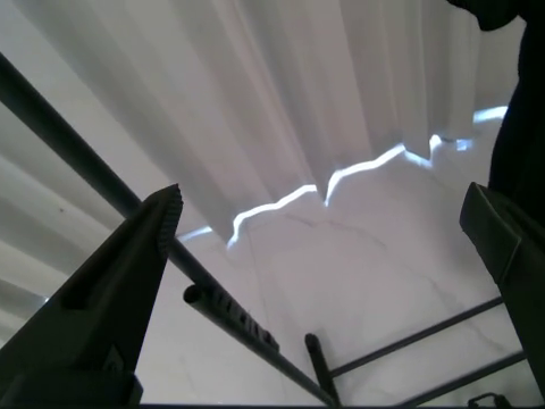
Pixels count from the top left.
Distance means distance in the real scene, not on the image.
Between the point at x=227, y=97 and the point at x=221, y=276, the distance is 0.63m.
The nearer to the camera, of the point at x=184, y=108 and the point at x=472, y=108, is the point at x=184, y=108.
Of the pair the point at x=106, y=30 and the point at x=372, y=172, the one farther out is the point at x=372, y=172.
